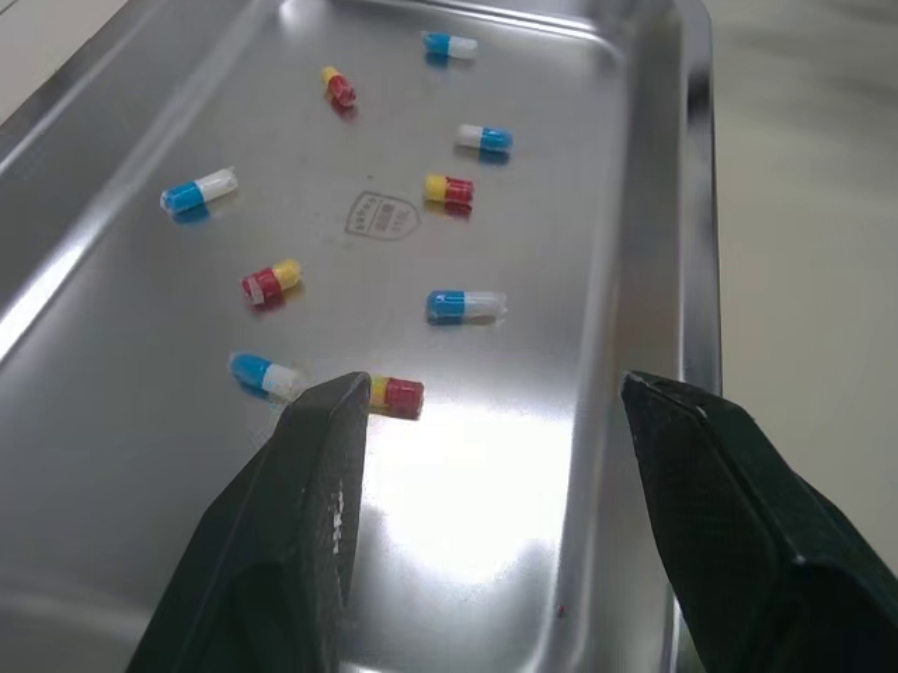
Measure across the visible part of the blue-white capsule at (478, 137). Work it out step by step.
Actual size ≈ 2.0 cm
Edge pixels: (456, 135), (512, 142)
Size in the image = √((512 − 456)² + (142 − 135)²) = 56 px
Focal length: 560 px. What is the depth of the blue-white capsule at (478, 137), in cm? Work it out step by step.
Depth = focal length × actual size / size in the image = 560 × 2.0 / 56 = 20.0 cm
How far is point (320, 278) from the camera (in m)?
0.165
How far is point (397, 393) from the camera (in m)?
0.143
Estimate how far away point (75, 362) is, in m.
0.143
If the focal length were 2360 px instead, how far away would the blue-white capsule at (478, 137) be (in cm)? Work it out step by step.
Depth = focal length × actual size / size in the image = 2360 × 2.0 / 56 = 84.3 cm
